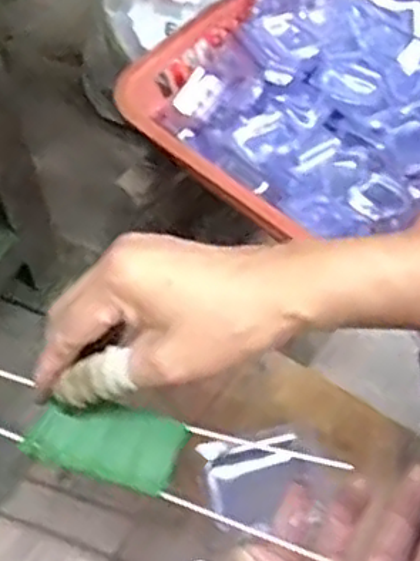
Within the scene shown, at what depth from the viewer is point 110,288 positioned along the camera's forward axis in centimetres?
35.9

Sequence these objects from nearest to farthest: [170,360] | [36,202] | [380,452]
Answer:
[170,360]
[380,452]
[36,202]

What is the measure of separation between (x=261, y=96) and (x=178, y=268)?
25.45 inches

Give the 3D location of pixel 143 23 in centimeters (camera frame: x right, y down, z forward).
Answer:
(-7.8, -29.4, 90.0)

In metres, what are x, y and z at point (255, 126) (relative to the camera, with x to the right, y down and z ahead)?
(0.054, -0.184, 0.949)

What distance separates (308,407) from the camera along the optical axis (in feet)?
2.017

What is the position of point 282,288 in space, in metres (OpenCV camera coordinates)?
(0.033, 0.003, 0.367)

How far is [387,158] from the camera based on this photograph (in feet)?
3.232

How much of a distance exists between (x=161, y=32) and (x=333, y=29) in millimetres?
213

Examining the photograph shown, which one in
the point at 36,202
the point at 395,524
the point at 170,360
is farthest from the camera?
the point at 36,202

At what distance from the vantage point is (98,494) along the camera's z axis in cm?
59.5

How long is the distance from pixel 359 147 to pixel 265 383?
456 mm

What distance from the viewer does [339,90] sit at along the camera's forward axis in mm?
962

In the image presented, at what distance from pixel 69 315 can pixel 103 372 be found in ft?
0.097

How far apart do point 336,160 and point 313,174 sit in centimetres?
5.0

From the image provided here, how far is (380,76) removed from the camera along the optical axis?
3.177 feet

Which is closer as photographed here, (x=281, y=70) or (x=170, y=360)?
(x=170, y=360)

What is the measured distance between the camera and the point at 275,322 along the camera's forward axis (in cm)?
36.4

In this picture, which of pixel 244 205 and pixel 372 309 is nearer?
pixel 372 309

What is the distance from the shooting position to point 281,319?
364mm

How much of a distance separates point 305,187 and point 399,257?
57.3cm

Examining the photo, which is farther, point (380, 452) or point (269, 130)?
point (269, 130)

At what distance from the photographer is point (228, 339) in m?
0.362
